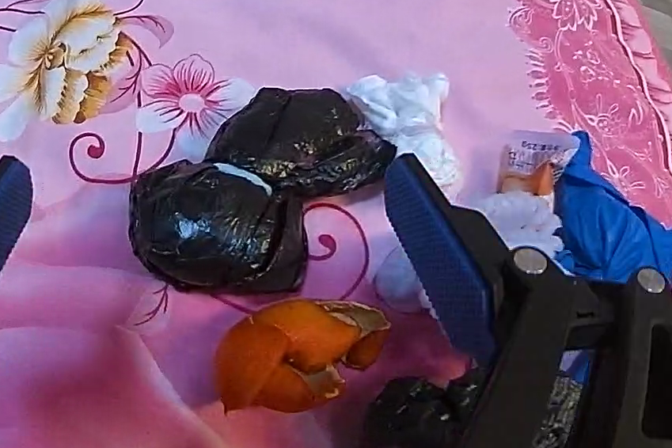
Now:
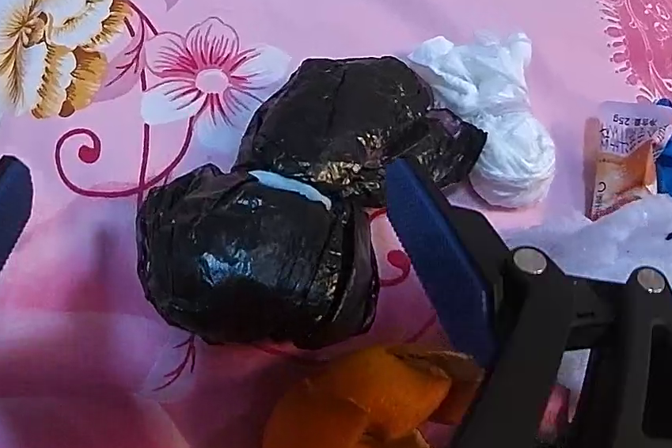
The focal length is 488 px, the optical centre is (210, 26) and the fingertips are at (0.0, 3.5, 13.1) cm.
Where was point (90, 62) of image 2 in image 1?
[99, 83]
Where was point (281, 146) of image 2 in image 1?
[236, 146]
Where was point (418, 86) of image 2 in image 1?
[350, 112]
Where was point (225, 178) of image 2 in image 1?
[195, 166]
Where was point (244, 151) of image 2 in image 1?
[210, 150]
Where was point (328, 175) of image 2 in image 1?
[269, 169]
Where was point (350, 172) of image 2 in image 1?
[286, 168]
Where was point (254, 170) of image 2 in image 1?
[216, 162]
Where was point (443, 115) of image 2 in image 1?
[368, 134]
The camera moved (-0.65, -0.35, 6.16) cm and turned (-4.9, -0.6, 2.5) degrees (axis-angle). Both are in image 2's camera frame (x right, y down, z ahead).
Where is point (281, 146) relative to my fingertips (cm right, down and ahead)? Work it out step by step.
Same point in image 1: (236, 146)
Lens distortion: small
Corrected for the turn = (236, 146) rotated by (4.9, 0.6, -2.5) degrees = (245, 101)
Shift in y = 101 - 146 = -45 px
Pixels from centre = 101 - 26 = 75 px
Depth = (focal length * move down - pixels from centre * move ahead) / shift = (488 * (-0.35) - 75 * 6.16) / (-45) = (-170.8 - 462) / (-45) = -632.8 / (-45) = 14.1 cm
Right of the camera = (x - centre x) * depth / focal length = (281 - 210) * 14.1 / 488 = 2.1 cm
Down from the camera = (y - centre y) * depth / focal length = (146 - 26) * 14.1 / 488 = 3.5 cm
From the fingertips = (right, down, depth) - fingertips = (2.1, 3.5, 14.1) - (0.0, 3.5, 13.1) = (2.1, 0.0, 1.0) cm
Is that point where the fingertips would close? maybe
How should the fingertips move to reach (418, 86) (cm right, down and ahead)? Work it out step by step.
Same point in image 1: (350, 112)
Lens distortion: too large to triangulate
Depth: about 17.1 cm
Right of the camera: about 7.8 cm
Down from the camera: about 2.3 cm
From the fingertips = (right, down, depth) - fingertips = (7.8, 2.3, 17.1) - (0.0, 3.5, 13.1) = (7.8, -1.2, 4.0) cm
Is that point where the fingertips would close? no
